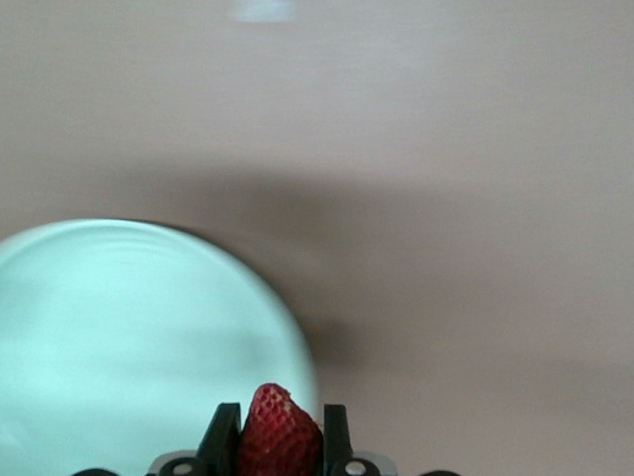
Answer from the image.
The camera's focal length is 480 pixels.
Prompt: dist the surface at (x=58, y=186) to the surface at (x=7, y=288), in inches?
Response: Roughly 2.4 in

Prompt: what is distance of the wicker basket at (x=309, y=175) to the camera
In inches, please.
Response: Not in this picture

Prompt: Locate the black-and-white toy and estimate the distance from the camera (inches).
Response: No black-and-white toy in this image

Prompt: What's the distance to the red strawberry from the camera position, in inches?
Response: Roughly 5.4 in

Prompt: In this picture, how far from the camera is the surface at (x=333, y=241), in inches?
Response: Roughly 10.1 in

